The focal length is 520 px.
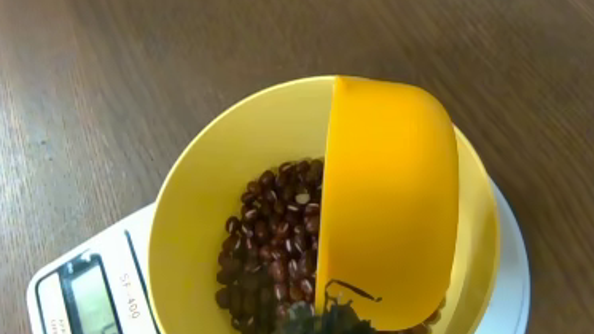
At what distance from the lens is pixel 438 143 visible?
0.410 ft

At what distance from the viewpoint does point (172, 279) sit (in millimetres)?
188

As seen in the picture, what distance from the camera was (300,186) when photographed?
0.222 m

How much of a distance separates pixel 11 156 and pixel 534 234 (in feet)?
0.989

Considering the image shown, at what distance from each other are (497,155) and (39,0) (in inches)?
13.33

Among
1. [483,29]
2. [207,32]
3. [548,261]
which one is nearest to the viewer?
[548,261]

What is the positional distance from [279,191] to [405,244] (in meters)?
0.109

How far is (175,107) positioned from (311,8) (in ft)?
0.347

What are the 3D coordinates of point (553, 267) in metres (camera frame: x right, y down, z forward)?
(0.117, 0.046, 0.232)

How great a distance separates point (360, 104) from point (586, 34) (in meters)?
0.220

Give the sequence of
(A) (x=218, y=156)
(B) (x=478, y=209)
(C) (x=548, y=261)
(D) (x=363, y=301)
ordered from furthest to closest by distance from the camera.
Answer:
(C) (x=548, y=261) > (A) (x=218, y=156) > (B) (x=478, y=209) > (D) (x=363, y=301)

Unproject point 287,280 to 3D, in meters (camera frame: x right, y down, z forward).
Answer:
(-0.003, 0.044, 0.203)

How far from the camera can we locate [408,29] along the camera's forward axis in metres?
0.305

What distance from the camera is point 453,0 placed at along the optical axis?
12.10 inches

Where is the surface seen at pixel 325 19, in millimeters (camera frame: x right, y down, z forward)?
(19, -93, 322)

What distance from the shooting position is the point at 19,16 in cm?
38.0

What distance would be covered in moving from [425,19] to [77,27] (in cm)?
23.8

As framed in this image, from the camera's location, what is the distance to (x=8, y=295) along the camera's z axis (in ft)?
0.935

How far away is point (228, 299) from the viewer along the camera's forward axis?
0.674 ft

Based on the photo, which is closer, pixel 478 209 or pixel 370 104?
pixel 370 104

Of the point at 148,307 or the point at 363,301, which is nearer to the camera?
the point at 363,301

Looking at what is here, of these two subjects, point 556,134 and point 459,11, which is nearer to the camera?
point 556,134

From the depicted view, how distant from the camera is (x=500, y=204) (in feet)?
0.700
